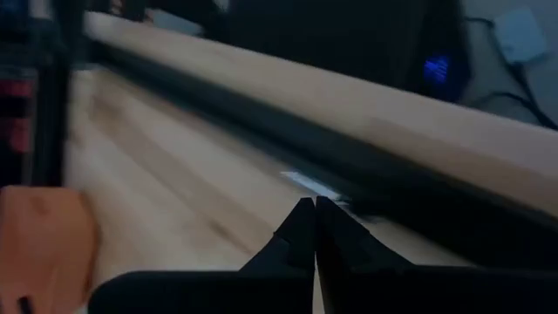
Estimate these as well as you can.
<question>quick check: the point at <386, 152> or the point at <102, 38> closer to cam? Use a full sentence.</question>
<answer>In the depth comparison of the point at <386, 152> and the point at <102, 38>, the closer one is the point at <386, 152>.</answer>
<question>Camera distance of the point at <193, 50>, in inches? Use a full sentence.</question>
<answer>Along the camera's viewing axis, the point at <193, 50> is 7.3 inches out.</answer>
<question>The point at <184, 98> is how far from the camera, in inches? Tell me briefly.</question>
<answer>The point at <184, 98> is at a depth of 6.6 inches.</answer>
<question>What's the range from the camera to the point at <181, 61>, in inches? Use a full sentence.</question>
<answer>From the lens, the point at <181, 61> is about 7.4 inches away.</answer>
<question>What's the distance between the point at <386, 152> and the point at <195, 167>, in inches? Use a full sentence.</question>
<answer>The point at <386, 152> and the point at <195, 167> are 5.2 inches apart.</answer>
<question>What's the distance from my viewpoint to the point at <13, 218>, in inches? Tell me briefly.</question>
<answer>The point at <13, 218> is at a depth of 11.0 inches.</answer>
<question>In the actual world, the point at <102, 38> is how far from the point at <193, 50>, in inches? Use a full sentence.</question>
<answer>The straight-line distance between the point at <102, 38> and the point at <193, 50> is 4.7 inches.</answer>
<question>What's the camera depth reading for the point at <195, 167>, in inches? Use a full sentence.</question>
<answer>From where the picture was taken, the point at <195, 167> is about 7.7 inches away.</answer>
